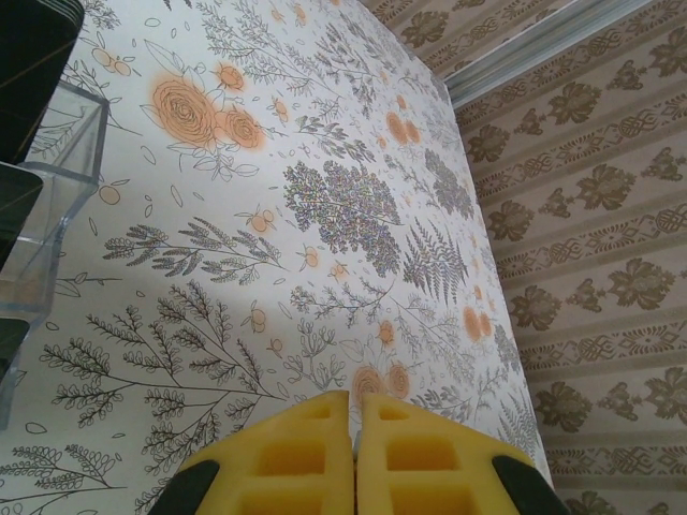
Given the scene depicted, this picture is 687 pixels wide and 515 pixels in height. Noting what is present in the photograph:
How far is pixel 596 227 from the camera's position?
57.7 cm

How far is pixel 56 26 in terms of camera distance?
0.261 ft

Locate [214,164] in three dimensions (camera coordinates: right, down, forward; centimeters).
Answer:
(-8.0, -5.6, 25.0)

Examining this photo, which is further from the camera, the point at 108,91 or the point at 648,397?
the point at 648,397

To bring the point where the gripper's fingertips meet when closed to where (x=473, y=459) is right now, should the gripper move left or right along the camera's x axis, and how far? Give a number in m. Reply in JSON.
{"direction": "right", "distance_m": 0.017}

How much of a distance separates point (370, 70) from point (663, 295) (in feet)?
1.488

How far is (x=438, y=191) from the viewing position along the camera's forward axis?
0.515 metres

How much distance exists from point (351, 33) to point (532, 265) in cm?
41.2

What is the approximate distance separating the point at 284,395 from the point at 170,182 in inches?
5.27

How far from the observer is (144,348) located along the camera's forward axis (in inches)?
7.34

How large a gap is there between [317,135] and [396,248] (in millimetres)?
125

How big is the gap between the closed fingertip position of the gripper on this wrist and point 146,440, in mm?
127

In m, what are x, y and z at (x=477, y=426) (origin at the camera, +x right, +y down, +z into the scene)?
(0.128, 0.165, 0.409)

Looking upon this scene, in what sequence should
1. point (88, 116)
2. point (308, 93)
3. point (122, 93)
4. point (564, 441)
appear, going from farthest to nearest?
point (564, 441)
point (308, 93)
point (122, 93)
point (88, 116)

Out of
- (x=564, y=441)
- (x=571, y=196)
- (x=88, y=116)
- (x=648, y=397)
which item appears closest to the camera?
(x=88, y=116)

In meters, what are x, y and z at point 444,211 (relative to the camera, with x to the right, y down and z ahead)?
(0.120, -0.057, 0.513)

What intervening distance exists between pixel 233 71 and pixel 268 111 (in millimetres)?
35

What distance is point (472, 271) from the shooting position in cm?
52.3

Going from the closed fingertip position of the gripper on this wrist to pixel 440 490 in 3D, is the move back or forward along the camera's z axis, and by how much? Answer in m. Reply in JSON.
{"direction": "back", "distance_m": 0.036}

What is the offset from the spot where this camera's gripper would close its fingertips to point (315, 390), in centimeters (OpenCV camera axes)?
(-2.2, 4.7, 16.5)

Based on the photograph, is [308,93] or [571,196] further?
[571,196]

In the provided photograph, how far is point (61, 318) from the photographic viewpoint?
16.5 cm

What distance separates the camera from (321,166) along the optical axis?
1.103 ft

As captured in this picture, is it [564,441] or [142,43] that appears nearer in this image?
[142,43]

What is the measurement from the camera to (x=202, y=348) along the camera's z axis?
20.8 centimetres

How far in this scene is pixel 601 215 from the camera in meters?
0.576

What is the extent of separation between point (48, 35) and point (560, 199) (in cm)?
65.2
